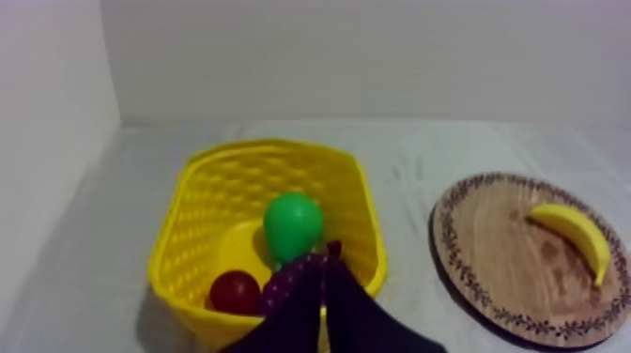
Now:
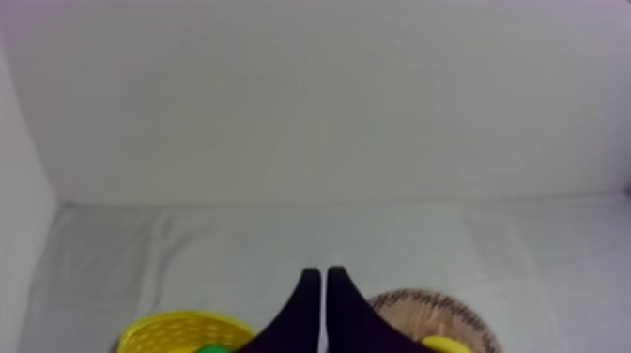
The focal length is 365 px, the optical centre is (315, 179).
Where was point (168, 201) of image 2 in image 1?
[235, 111]
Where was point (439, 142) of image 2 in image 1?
[500, 34]
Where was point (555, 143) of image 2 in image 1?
[609, 43]
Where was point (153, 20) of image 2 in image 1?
out of view
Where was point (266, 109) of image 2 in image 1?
out of view
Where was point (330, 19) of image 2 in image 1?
out of view
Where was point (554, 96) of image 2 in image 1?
out of view
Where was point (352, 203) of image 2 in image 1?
[425, 107]
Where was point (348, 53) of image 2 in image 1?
out of view
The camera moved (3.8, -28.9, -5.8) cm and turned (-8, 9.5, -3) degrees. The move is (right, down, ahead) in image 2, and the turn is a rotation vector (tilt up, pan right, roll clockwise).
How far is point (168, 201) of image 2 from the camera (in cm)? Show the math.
Match in image 1: (235, 111)
Lens distortion: too large to triangulate
Depth ≈ 70.9 cm
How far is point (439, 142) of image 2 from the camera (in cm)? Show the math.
Match in image 1: (500, 34)
Lens distortion: too large to triangulate
Depth ≈ 68.5 cm
